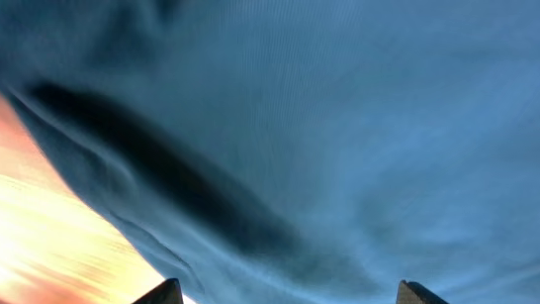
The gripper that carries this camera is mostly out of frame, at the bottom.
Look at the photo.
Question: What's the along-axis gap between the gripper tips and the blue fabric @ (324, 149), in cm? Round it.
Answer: It's 6 cm.

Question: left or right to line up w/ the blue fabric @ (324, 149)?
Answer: From what I can see, right.

